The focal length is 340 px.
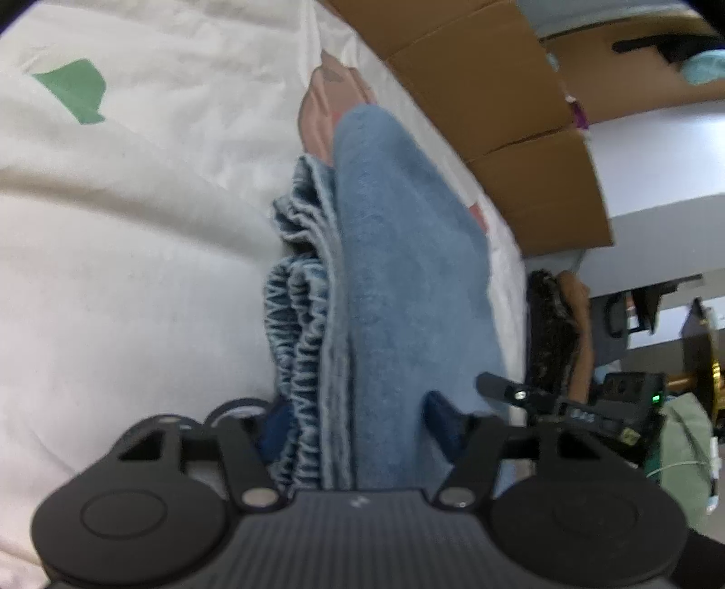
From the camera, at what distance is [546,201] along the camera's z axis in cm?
47.4

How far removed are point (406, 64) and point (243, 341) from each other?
46.7 centimetres

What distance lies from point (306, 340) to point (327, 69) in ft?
0.825

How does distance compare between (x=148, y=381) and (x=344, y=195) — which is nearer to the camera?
(x=148, y=381)

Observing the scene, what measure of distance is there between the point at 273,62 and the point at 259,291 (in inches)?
6.86

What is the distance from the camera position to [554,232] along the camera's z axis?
1.684ft

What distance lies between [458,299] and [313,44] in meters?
0.252

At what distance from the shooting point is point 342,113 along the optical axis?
235 mm

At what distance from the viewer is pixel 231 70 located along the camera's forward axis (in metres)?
0.154

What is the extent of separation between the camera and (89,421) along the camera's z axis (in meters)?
0.086

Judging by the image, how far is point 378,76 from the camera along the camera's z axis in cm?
31.4

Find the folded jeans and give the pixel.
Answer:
[399,290]

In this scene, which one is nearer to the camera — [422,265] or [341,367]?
[341,367]

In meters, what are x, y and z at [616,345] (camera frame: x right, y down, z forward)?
(0.865, 0.094, 0.875)

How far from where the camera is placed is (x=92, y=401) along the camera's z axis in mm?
89

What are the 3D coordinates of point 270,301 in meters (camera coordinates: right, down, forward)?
(-0.043, -0.008, 0.156)

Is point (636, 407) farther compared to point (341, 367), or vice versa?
point (636, 407)

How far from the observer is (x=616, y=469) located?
0.190 feet
